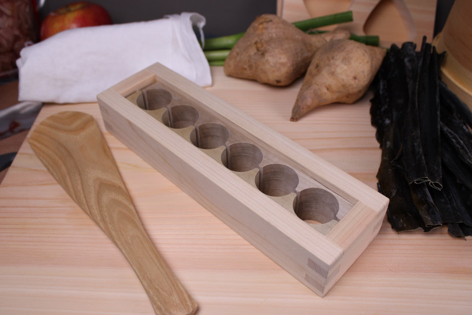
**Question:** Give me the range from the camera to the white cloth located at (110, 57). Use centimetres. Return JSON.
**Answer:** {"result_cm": 71.8}

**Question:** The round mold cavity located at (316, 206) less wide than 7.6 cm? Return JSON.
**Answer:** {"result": true}

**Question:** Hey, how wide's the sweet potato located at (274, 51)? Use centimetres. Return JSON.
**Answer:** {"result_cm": 7.5}

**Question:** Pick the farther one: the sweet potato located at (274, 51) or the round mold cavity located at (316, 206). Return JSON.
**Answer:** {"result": "sweet potato"}

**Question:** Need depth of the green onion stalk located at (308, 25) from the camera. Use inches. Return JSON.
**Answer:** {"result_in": 29.2}

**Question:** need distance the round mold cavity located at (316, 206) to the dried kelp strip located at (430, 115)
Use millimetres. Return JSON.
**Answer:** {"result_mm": 148}

